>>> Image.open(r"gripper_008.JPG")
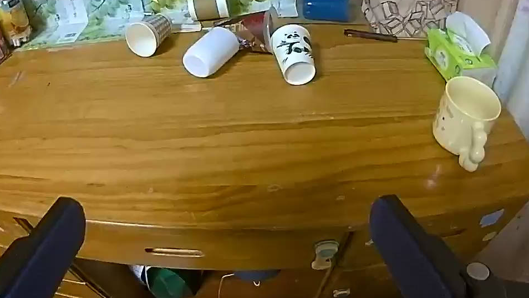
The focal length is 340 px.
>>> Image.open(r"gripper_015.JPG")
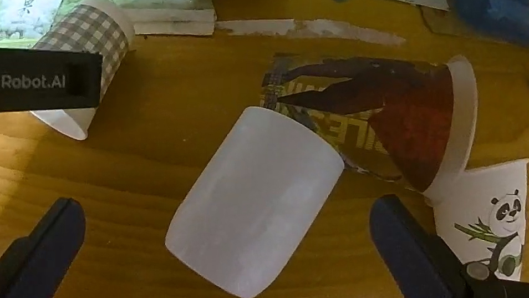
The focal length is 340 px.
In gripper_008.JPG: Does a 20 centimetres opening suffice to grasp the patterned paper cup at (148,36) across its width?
Yes.

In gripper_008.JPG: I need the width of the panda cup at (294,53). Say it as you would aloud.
Six centimetres.

